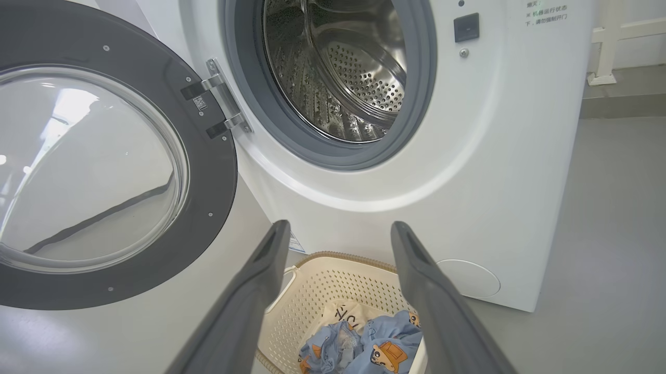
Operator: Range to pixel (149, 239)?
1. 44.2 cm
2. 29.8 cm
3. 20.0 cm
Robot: 1
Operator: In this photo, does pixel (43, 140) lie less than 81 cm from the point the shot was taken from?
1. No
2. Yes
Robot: 2
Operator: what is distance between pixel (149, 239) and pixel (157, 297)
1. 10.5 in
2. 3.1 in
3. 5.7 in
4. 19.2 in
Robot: 4
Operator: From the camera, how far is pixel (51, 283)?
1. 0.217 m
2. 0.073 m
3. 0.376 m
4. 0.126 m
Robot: 3
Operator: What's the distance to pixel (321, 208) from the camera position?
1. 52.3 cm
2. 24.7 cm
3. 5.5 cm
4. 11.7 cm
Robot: 1
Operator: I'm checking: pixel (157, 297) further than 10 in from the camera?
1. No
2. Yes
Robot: 2
